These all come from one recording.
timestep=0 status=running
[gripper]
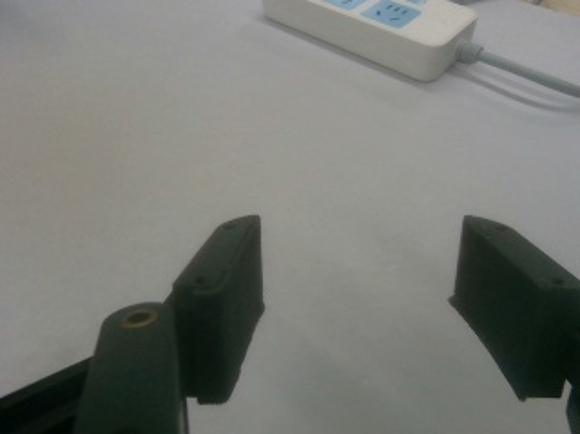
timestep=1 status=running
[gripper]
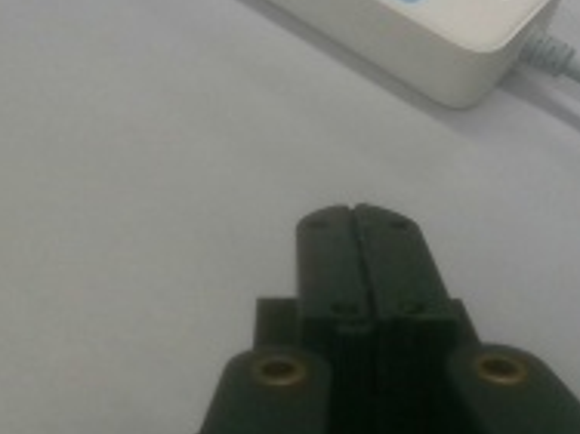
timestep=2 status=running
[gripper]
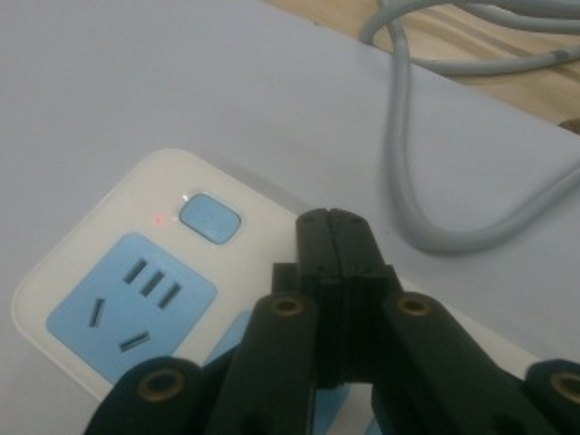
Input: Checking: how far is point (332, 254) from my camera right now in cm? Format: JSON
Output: {"result_cm": 8.5}
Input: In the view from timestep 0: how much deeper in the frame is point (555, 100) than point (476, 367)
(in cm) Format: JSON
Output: {"result_cm": 10.6}
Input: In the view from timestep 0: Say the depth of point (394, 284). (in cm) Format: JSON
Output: {"result_cm": 17.8}
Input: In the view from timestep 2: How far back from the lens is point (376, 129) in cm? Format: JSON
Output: {"result_cm": 17.1}
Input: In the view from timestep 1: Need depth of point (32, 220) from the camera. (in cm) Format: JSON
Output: {"result_cm": 20.0}
